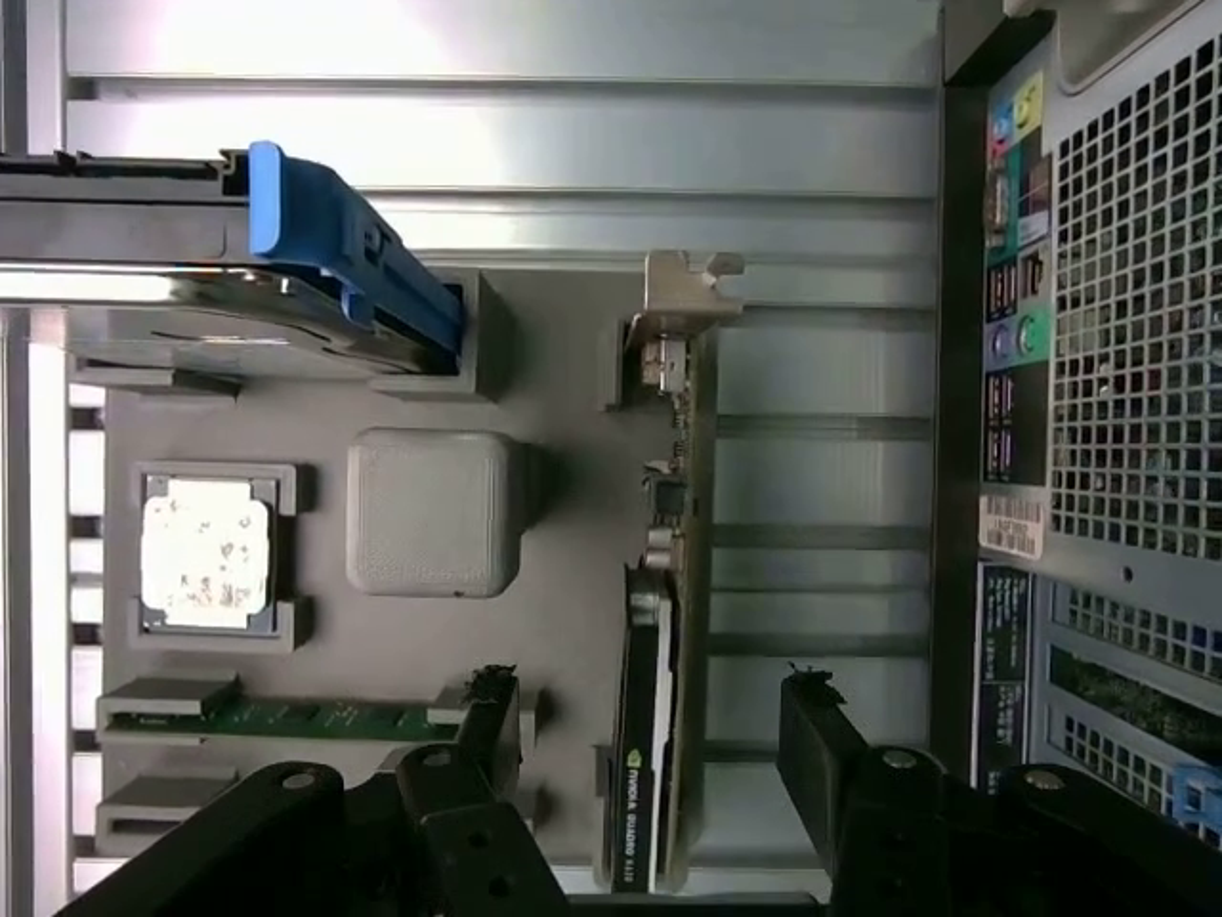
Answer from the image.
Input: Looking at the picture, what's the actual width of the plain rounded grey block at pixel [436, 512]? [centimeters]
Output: About 3.1 cm.
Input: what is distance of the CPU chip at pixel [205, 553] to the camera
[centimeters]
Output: 25.2 cm.
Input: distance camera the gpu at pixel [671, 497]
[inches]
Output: Close to 7.6 in.
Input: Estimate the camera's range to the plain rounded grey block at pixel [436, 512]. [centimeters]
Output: 12.7 cm.
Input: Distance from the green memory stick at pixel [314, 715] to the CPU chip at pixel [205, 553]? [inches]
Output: Roughly 2.6 in in a straight line.
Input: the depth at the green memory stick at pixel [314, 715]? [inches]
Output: 10.0 in or so.
